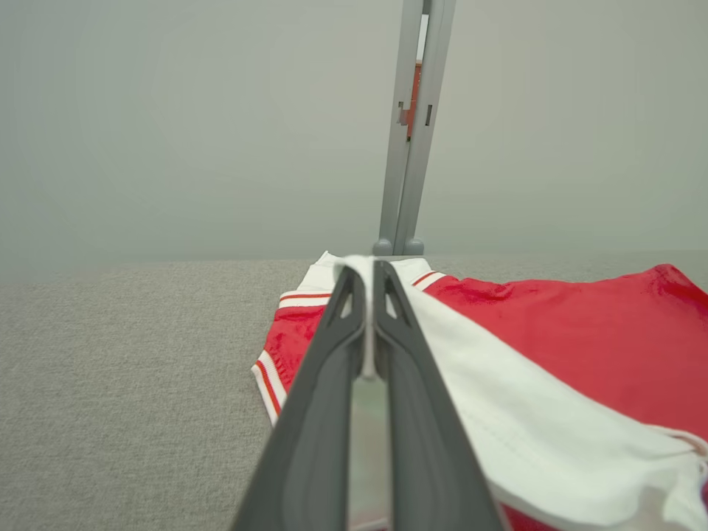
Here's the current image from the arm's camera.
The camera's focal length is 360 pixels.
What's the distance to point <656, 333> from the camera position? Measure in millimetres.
around 304 millimetres
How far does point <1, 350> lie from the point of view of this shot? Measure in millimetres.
around 257 millimetres
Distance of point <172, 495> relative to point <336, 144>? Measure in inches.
around 21.6 inches
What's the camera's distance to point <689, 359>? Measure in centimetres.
around 27.5 centimetres
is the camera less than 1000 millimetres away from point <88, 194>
yep
